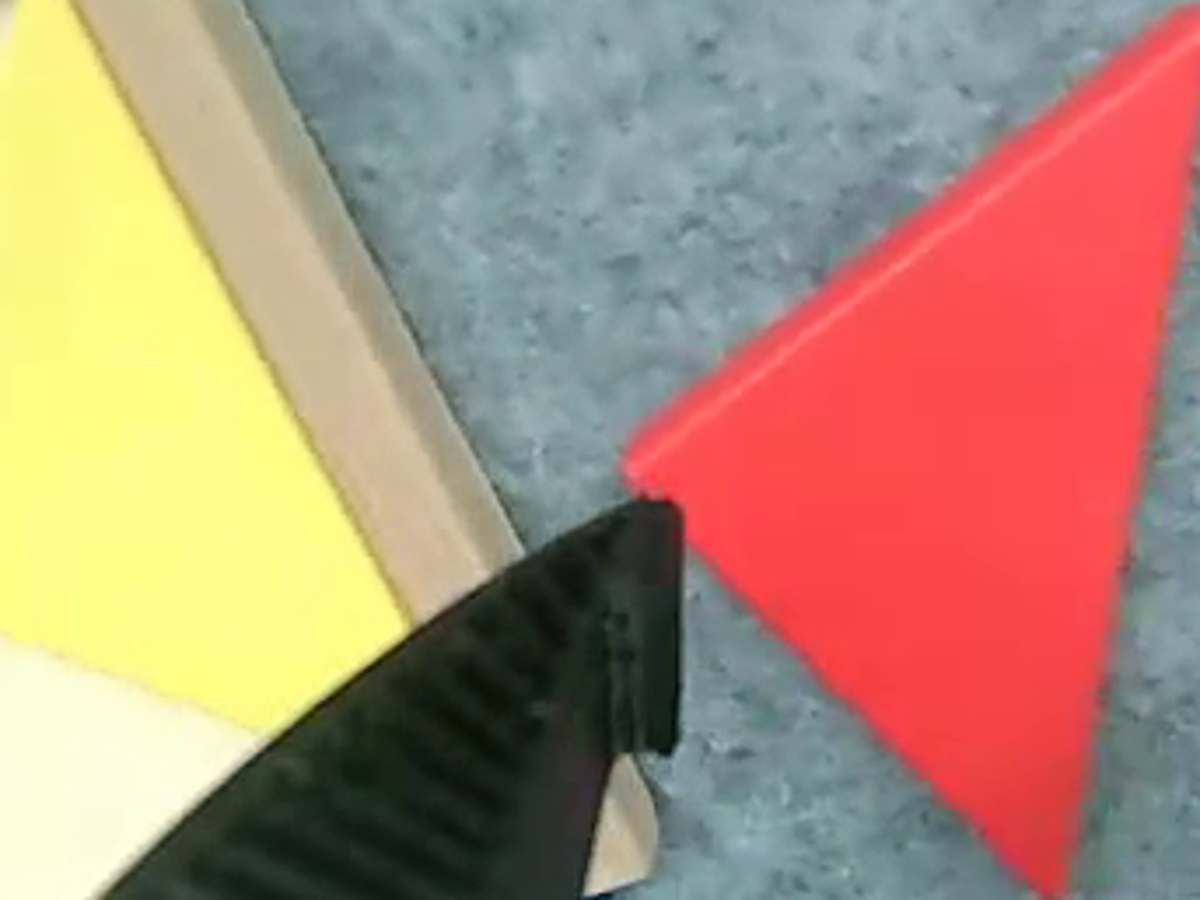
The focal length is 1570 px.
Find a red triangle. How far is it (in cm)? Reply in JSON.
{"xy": [907, 474], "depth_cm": 14.7}
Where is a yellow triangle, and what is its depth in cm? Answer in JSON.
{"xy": [106, 485], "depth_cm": 15.3}
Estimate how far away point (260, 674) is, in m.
0.16
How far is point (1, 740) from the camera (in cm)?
17.3
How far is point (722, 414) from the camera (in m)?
0.15
